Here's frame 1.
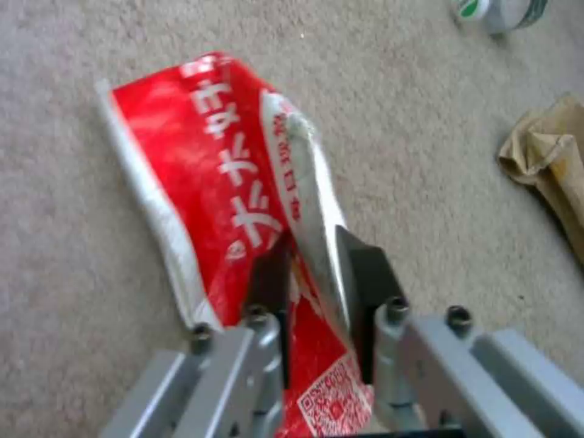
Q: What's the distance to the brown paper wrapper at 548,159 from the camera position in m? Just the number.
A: 0.288
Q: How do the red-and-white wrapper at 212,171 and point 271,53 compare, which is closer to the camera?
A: red-and-white wrapper at 212,171
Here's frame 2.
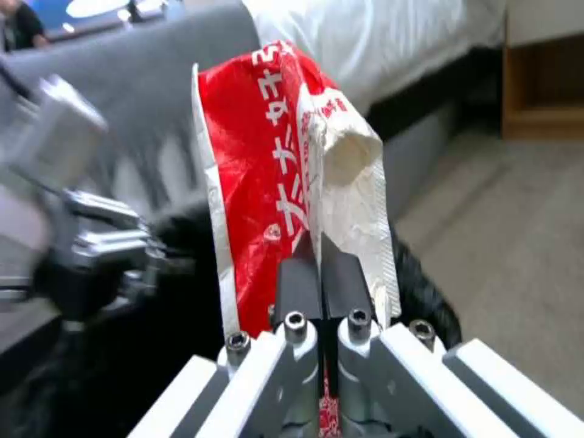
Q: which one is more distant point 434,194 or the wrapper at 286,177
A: point 434,194
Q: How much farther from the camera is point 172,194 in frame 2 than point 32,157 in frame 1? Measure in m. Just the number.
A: 0.404
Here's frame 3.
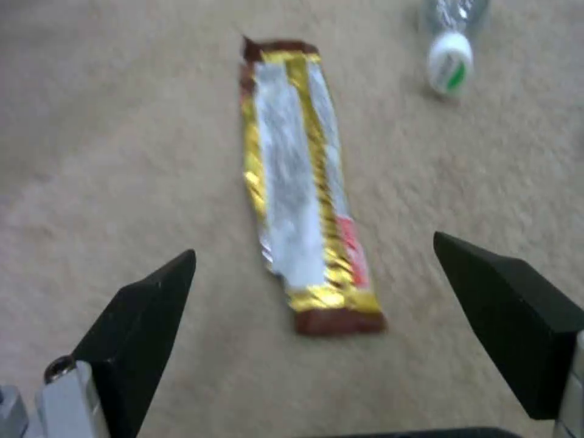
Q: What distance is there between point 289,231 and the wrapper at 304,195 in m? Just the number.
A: 0.020
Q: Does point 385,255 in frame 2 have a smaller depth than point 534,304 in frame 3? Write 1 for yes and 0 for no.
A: 0
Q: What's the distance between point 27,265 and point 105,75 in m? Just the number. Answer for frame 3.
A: 0.132
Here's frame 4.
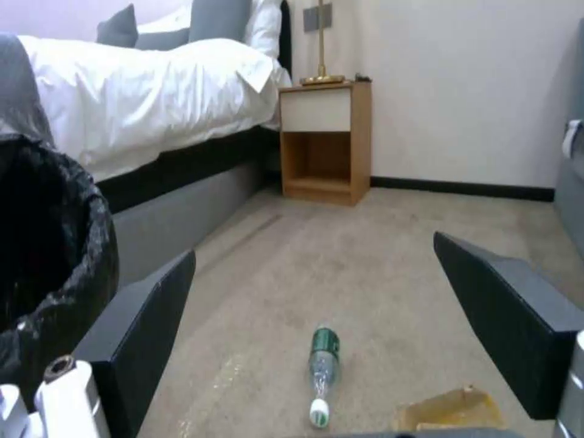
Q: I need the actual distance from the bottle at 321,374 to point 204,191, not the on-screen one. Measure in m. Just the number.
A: 0.839
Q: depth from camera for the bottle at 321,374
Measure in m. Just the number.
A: 0.544
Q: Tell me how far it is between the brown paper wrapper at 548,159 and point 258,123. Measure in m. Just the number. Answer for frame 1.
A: 0.307
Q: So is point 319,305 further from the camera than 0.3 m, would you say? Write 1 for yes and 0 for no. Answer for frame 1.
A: 0
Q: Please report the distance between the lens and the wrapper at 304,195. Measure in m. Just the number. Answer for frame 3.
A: 0.175
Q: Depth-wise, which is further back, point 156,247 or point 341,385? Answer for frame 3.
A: point 156,247
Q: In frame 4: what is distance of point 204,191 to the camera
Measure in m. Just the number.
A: 1.218
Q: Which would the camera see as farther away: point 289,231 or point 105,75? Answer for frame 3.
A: point 105,75
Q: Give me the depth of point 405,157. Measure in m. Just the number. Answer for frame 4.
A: 1.594
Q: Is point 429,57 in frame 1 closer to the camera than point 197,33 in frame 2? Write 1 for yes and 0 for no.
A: 1
